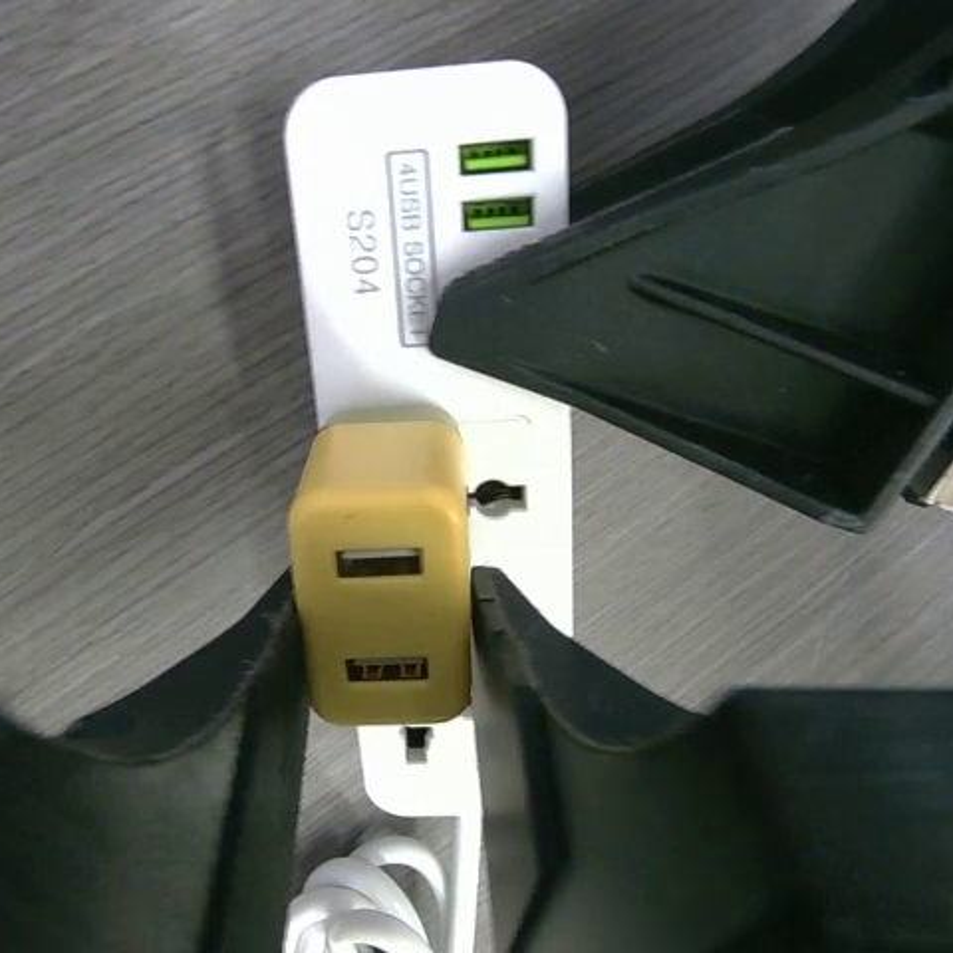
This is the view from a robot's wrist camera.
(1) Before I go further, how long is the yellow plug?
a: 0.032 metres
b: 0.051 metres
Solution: b
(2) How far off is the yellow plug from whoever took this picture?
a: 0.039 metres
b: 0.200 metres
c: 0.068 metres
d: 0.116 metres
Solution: d
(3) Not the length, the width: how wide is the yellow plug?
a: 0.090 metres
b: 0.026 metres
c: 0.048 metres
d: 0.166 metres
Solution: b
